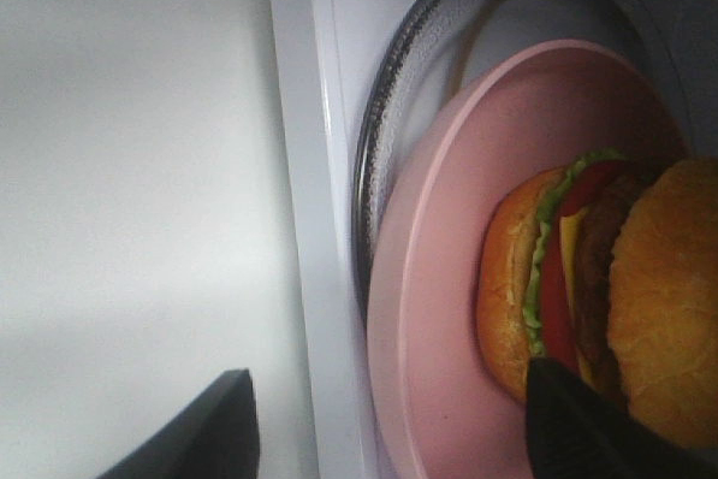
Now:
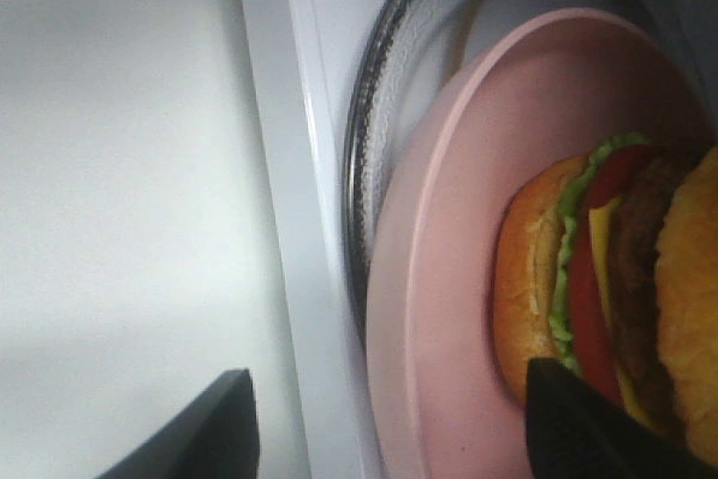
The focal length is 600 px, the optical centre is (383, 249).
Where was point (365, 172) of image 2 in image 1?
[372, 178]
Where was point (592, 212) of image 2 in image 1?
[563, 219]
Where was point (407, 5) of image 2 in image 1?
[415, 33]
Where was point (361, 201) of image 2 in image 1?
[368, 203]
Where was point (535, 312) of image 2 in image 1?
[511, 302]
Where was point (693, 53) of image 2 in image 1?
[677, 73]
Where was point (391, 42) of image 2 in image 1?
[400, 66]
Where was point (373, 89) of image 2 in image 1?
[383, 107]
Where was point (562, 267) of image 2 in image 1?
[535, 265]
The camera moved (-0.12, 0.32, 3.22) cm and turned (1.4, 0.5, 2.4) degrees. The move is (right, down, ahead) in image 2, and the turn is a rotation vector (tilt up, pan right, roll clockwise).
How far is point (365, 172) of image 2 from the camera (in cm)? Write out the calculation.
Match in image 1: (372, 178)
Lens distortion: small
Corrected for the turn = (372, 178) rotated by (-1.4, -0.5, -2.4) degrees = (364, 193)
Parallax in y = 193 - 172 = 21 px
Pixels from centre = 193 - 249 = -56 px
Depth = (focal length * move down - pixels from centre * move ahead) / parallax = (600 * 0.32 - (-56) * 3.22) / 21 = (192 - (-180.32)) / 21 = 372.32 / 21 = 17.7 cm
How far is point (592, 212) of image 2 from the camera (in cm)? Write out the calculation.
Match in image 1: (563, 219)
Lens distortion: small
Corrected for the turn = (563, 219) rotated by (-1.4, -0.5, -2.4) degrees = (556, 226)
Parallax in x = 556 - 592 = -36 px
Pixels from centre = 556 - 383 = 173 px
Depth = (focal length * move right - pixels from centre * move ahead) / parallax = (600 * (-0.12) - 173 * 3.22) / (-36) = (-72 - 557.06) / (-36) = -629.06 / (-36) = 17.5 cm
